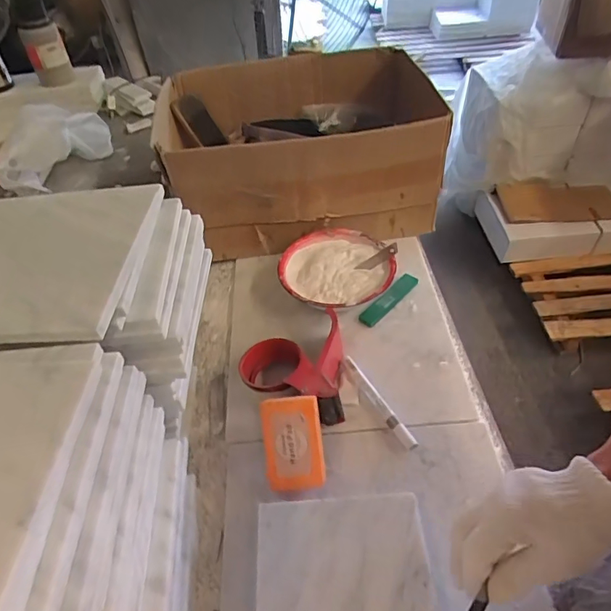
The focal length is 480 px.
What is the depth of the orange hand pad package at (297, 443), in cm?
52.8
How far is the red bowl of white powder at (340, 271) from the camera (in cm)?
73.4
